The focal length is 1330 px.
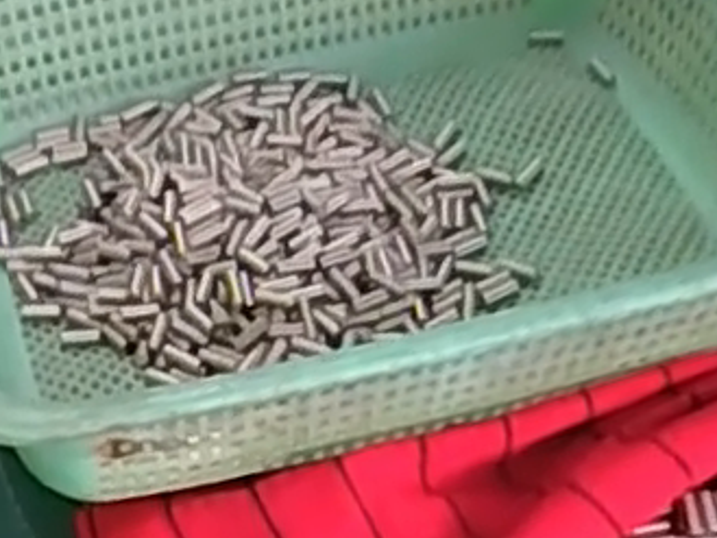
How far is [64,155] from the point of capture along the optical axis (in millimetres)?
480

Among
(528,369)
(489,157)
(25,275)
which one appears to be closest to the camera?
(528,369)

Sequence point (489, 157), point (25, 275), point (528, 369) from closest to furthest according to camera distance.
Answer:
point (528, 369) < point (25, 275) < point (489, 157)

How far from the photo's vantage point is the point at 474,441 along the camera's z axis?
385 millimetres

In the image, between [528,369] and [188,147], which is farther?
[188,147]

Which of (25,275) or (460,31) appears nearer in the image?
(25,275)

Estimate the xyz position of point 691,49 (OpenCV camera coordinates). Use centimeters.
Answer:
(11.3, -7.5, 48.8)

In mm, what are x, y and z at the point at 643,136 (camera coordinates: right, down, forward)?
(99, -46, 495)

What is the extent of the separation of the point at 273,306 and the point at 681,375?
0.404 feet

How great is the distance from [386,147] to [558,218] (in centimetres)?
6.5

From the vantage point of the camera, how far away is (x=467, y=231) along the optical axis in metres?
0.47

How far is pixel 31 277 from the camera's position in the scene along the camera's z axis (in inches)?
17.22

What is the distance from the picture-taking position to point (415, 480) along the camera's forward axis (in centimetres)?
38.0

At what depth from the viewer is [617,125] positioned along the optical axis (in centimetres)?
49.9

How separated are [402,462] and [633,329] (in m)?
0.07

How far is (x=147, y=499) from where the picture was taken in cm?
38.2

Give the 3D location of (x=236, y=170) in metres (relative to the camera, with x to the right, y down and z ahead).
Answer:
(-0.042, -0.034, 0.461)

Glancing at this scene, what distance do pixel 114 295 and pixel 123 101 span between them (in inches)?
3.94

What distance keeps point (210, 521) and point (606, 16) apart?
0.26 m

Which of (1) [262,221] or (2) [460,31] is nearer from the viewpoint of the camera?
(1) [262,221]

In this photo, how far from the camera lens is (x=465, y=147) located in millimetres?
493

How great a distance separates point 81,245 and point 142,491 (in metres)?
0.10

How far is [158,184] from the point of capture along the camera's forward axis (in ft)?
1.48
